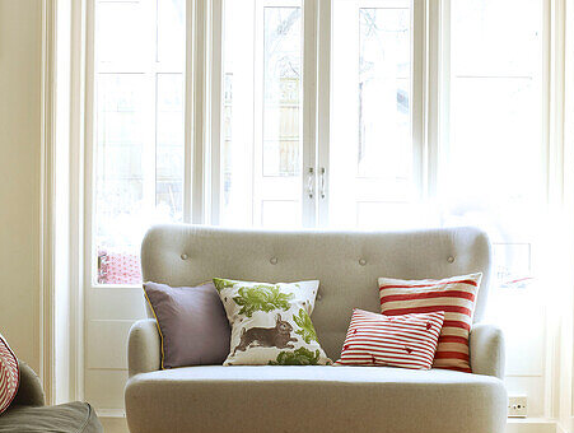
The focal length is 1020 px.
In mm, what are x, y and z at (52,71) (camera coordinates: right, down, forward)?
(-946, -587, 4158)

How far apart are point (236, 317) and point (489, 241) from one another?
3.42ft

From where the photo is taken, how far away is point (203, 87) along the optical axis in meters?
4.33

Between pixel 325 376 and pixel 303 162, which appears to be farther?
pixel 303 162

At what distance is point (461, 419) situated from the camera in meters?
3.53

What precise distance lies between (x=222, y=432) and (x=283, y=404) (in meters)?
0.24

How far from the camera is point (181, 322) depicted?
12.6 ft

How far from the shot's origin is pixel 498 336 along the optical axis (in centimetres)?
370

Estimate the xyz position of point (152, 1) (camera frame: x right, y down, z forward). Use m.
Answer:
(-0.58, -0.92, 4.36)

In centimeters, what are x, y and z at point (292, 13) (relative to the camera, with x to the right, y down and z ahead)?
(2, -87, 435)

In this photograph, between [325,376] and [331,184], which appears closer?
[325,376]

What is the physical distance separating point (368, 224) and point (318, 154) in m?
0.37

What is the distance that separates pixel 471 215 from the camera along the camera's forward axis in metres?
4.35

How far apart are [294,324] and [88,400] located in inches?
45.0

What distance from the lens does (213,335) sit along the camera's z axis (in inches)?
154

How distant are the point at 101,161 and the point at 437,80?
147 cm

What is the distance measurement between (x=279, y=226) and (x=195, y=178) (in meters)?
0.41

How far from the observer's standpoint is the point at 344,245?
412 cm

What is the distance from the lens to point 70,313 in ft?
14.5

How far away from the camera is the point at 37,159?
4176 mm

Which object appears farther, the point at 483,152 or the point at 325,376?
the point at 483,152
